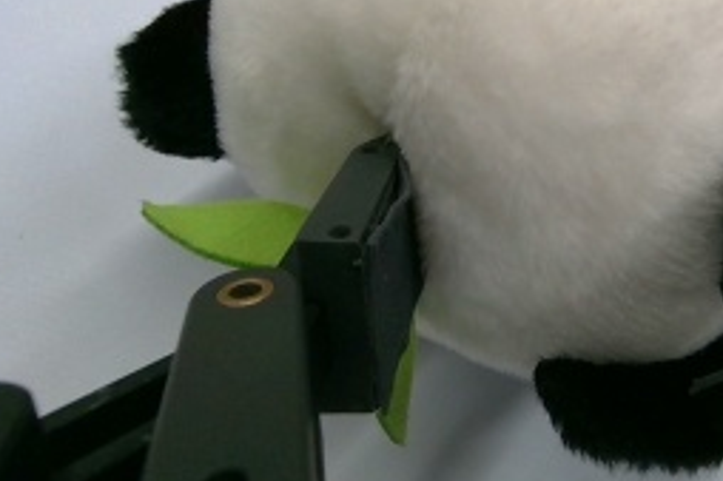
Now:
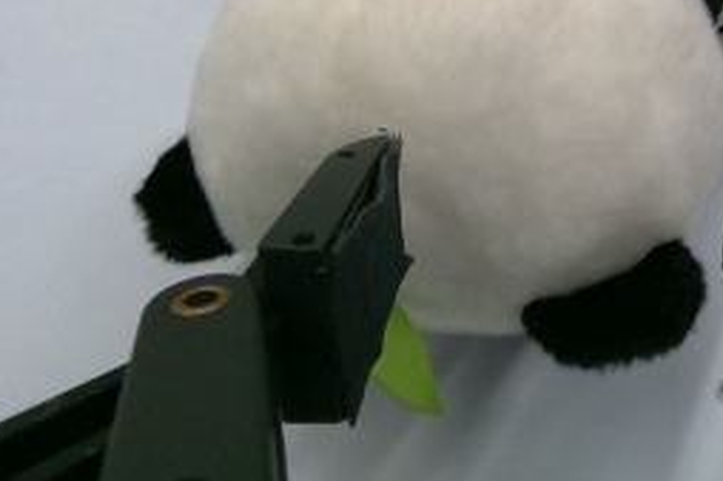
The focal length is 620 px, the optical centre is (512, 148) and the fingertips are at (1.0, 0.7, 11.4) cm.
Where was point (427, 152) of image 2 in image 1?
[511, 152]
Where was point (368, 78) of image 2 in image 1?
[474, 29]
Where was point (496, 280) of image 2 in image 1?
[525, 320]
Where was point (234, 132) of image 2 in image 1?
[287, 36]
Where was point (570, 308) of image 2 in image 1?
[599, 380]
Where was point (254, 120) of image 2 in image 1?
[314, 32]
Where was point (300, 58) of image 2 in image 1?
out of view
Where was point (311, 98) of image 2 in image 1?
[390, 28]
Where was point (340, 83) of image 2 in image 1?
[432, 22]
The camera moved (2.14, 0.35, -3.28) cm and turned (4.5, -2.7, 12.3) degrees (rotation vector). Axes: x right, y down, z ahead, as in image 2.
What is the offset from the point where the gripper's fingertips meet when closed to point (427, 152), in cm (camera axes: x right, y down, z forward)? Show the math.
Same point in image 1: (511, 152)
Lens distortion: small
Without the rotation = (511, 152) rotated by (-4.5, 2.7, -12.3) degrees = (546, 197)
Parallax in x = 546 − 427 = 119 px
Pixels from centre = 546 − 512 = 34 px
Depth = (focal length × move right − pixels from centre × move ahead) ÷ parallax = (620 × 2.14 − 34 × (-3.28)) ÷ 119 = (1326.8 − (-111.52)) ÷ 119 = 1438.32 ÷ 119 = 12.1 cm
Right of the camera = (x − centre x) × depth ÷ focal length = (427 − 512) × 12.1 ÷ 620 = -1.7 cm
Down from the camera = (y − centre y) × depth ÷ focal length = (152 − 148) × 12.1 ÷ 620 = 0.1 cm
From the fingertips = (right, down, depth) − fingertips = (-1.7, 0.1, 12.1) − (1.0, 0.7, 11.4) = (-2.7, -0.6, 0.7) cm
Between the fingers? maybe
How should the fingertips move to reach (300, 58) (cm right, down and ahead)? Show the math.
Same point in image 1: out of view, so can't triangulate
Depth ≈ 12.8 cm
Right of the camera = (x − centre x) × depth ÷ focal length = (300 − 512) × 12.8 ÷ 620 = -4.4 cm
Down from the camera = (y − centre y) × depth ÷ focal length = (58 − 148) × 12.8 ÷ 620 = -1.9 cm
From the fingertips = (right, down, depth) − fingertips = (-4.4, -1.9, 12.8) − (1.0, 0.7, 11.4) = (-5.4, -2.6, 1.4) cm
Between the fingers? no
